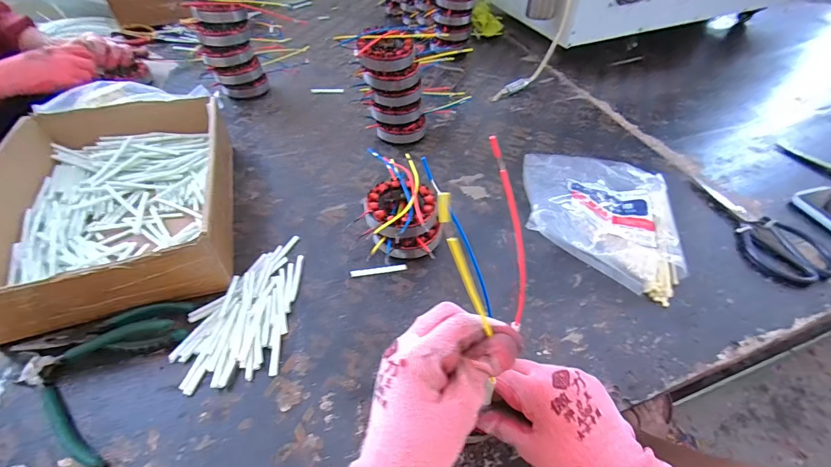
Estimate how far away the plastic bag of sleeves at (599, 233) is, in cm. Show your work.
Edges: (523, 165), (687, 265)
Actual size: about 25.8 cm
Size in pixels = sqrt((687 - 523)^2 + (265 - 165)^2) = 192 px
Focal length: about 370 px
Depth = focal length * actual size / size in pixels = 370 * 25.8 / 192 = 49.7 cm
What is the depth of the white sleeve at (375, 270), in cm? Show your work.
Edges: (350, 274), (407, 267)
Actual size: about 7.1 cm
Size in pixels = sqrt((407 - 350)^2 + (274 - 267)^2) = 57 px
Depth = focal length * actual size / size in pixels = 370 * 7.1 / 57 = 46.1 cm
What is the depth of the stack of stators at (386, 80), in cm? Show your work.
Edges: (384, 32), (408, 144)
Actual size: about 18.3 cm
Size in pixels = sqrt((408 - 384)^2 + (144 - 32)^2) = 115 px
Depth = focal length * actual size / size in pixels = 370 * 18.3 / 115 = 58.9 cm
